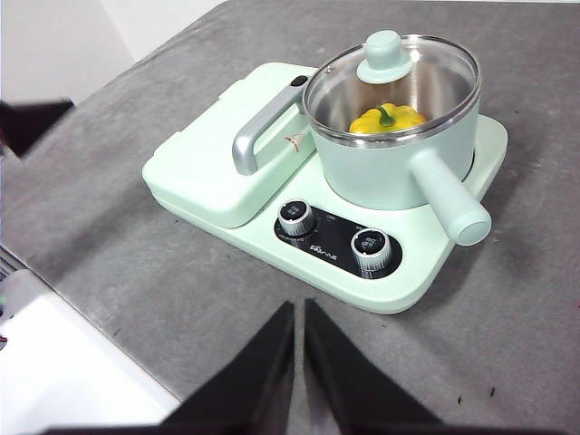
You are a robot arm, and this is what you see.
| the small steamer at pixel column 399, row 154-to-pumpkin at pixel column 389, row 119 depth gap | 0.059 m |
